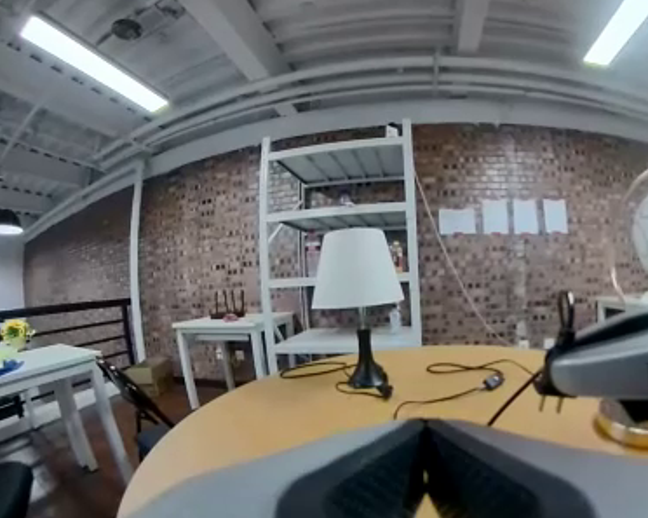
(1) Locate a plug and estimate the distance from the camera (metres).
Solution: (547, 384), 0.10 m
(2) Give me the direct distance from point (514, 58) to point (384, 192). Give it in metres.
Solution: 1.53
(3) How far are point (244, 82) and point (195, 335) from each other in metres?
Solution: 2.05
